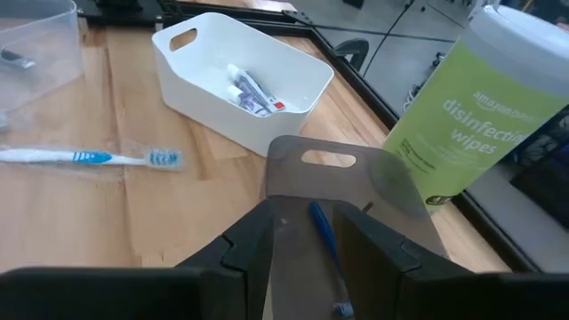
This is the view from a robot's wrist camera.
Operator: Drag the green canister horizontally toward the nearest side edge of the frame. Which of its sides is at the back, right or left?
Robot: left
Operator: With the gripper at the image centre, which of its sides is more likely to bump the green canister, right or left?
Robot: right
